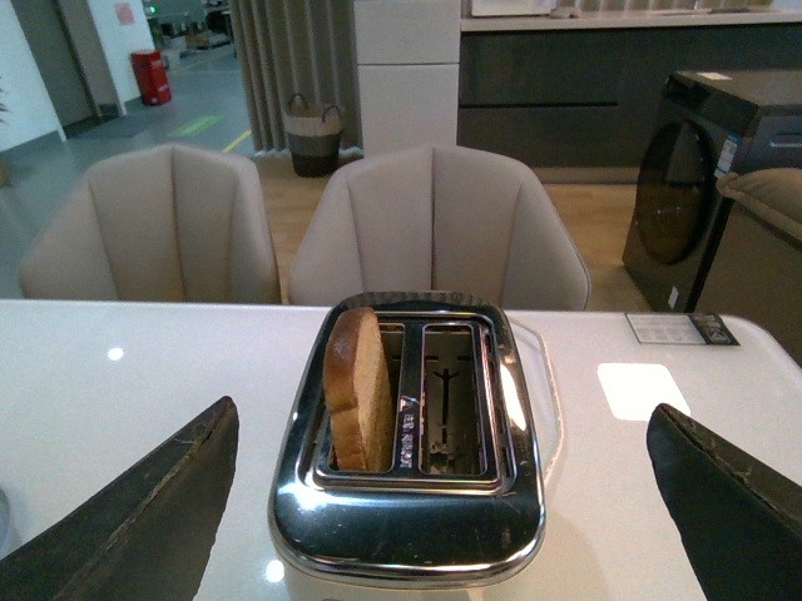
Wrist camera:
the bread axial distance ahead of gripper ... 156 millimeters
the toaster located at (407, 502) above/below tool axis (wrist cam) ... Down by 154 millimeters
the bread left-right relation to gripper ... Left
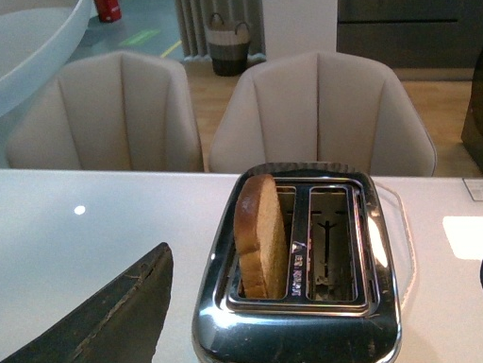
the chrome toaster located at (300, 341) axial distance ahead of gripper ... 86 millimeters
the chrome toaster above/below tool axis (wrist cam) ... Down by 154 millimeters
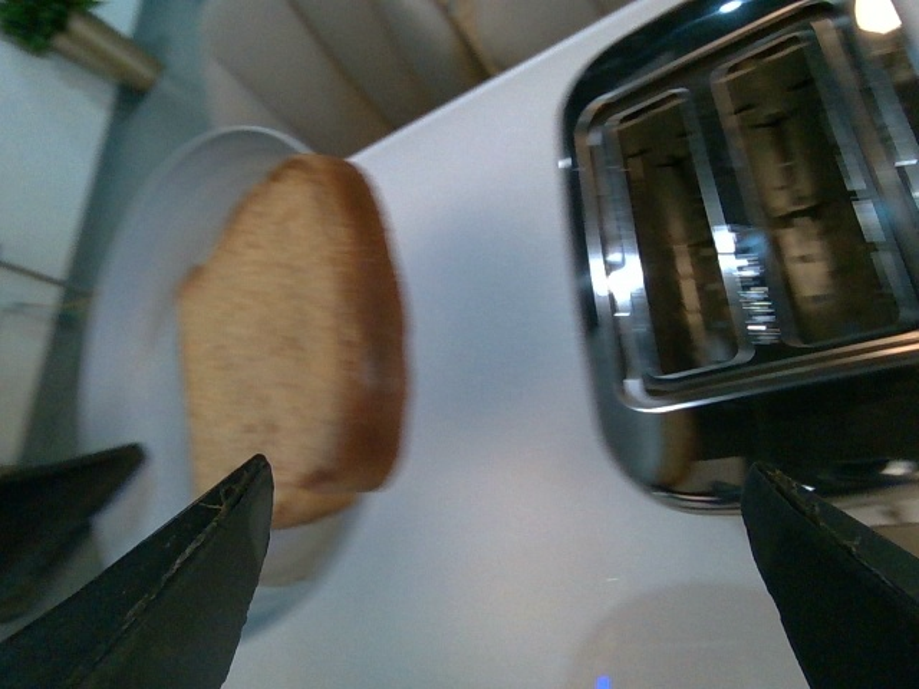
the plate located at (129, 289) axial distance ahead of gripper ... 186 millimeters
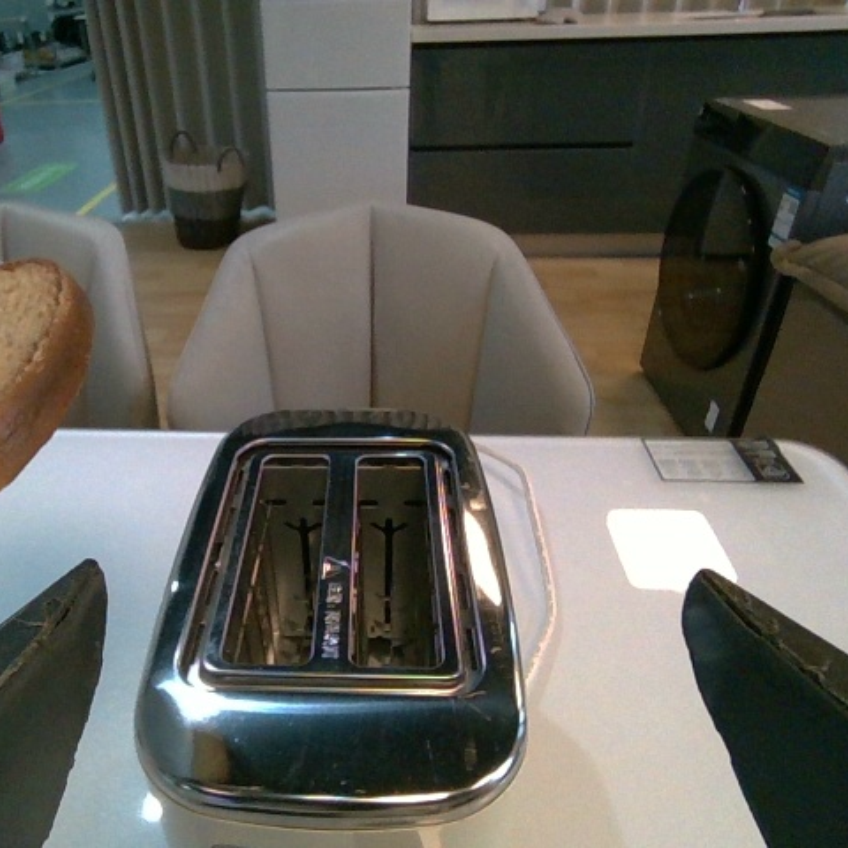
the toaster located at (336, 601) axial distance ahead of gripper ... 153 millimeters
